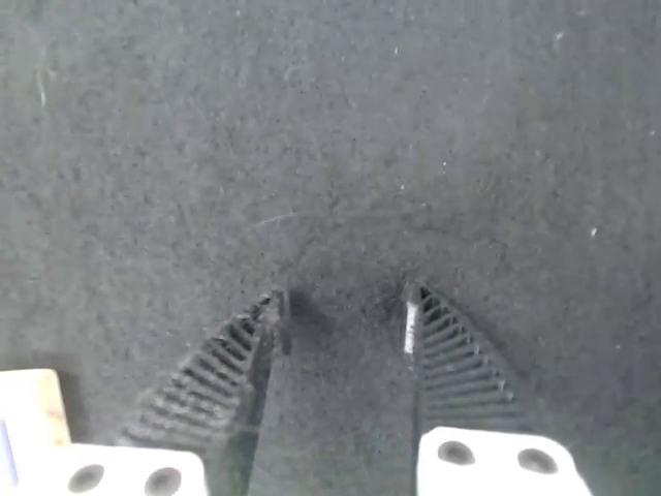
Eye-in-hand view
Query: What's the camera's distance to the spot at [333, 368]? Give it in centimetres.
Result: It's roughly 12.4 centimetres from the lens.
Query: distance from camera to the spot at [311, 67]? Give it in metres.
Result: Depth: 0.115 metres.
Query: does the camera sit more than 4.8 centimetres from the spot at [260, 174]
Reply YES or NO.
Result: YES
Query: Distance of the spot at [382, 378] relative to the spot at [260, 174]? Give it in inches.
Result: Just about 2.4 inches.
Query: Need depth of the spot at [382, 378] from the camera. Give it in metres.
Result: Around 0.124 metres.
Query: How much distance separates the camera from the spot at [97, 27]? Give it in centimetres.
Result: Roughly 11.5 centimetres from the viewpoint.
